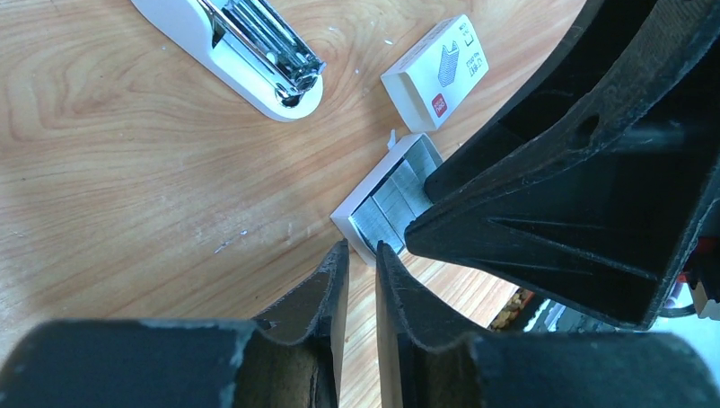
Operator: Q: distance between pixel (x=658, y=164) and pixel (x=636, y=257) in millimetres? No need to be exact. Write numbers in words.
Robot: Twenty-seven millimetres
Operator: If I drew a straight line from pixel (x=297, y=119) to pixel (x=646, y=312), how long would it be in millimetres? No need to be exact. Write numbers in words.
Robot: One hundred twenty-five millimetres
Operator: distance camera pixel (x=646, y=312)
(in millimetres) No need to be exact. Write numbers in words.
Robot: One hundred seven millimetres
